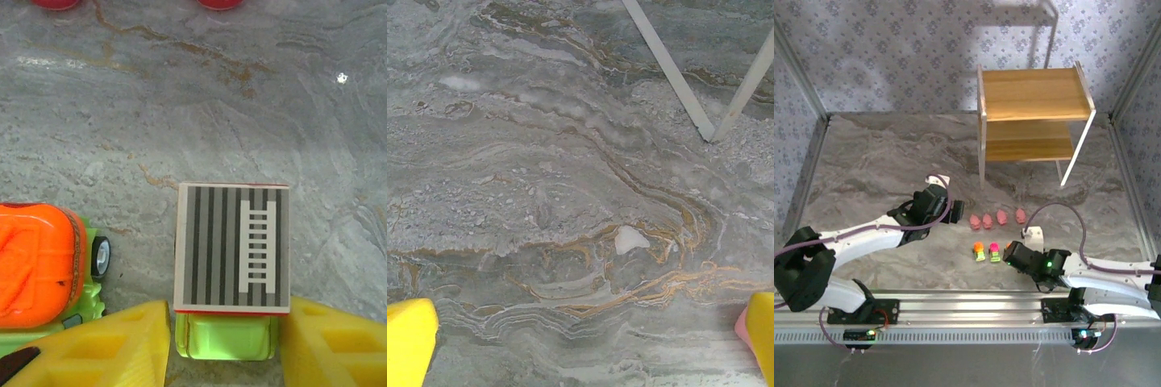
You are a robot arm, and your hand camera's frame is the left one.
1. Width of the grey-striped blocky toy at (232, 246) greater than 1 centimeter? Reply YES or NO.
YES.
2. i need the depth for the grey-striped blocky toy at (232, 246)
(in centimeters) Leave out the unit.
7.0
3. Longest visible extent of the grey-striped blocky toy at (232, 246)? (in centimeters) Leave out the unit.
4.4
